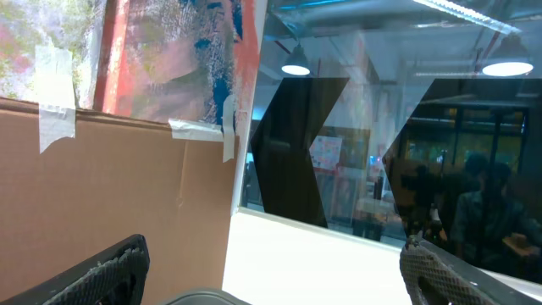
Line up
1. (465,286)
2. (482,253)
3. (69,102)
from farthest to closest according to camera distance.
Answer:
(482,253) > (69,102) > (465,286)

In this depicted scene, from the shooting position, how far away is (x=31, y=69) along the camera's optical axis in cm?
42.1

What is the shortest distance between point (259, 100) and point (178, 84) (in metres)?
0.286

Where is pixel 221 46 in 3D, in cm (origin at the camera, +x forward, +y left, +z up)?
(74.1, 14.0, 28.9)

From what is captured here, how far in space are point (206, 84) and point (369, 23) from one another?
452 mm

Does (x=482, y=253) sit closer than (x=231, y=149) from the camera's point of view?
Yes

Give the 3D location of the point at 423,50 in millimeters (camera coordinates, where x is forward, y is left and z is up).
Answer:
(651, -358, 245)

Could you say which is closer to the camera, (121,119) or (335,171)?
(121,119)

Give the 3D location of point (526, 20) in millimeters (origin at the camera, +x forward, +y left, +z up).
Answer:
(565, -524, 274)

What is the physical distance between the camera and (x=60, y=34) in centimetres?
44.7

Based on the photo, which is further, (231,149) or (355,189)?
(231,149)

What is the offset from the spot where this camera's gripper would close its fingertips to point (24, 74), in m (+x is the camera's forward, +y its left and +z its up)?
(0.319, 0.378, 0.154)

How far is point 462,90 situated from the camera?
0.613m

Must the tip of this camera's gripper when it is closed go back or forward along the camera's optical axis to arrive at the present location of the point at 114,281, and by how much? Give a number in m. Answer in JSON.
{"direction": "back", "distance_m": 0.018}

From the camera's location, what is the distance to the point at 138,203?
581mm

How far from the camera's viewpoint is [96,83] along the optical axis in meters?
0.495

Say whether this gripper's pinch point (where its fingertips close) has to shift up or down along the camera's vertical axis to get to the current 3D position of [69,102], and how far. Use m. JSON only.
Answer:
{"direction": "up", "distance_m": 0.120}

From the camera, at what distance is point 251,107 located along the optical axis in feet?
2.898

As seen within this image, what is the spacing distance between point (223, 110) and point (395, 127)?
1.508 feet

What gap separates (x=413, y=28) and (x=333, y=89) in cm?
23.6

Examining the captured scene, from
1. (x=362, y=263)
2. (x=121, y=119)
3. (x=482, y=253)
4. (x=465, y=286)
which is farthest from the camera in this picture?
(x=362, y=263)

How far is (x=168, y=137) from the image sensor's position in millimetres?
628

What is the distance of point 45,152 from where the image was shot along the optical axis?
0.435 m

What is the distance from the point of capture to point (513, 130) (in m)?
0.571

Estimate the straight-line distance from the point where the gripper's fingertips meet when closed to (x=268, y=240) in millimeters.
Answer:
755

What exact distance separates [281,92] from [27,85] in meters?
0.581

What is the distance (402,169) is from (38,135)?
0.730 m
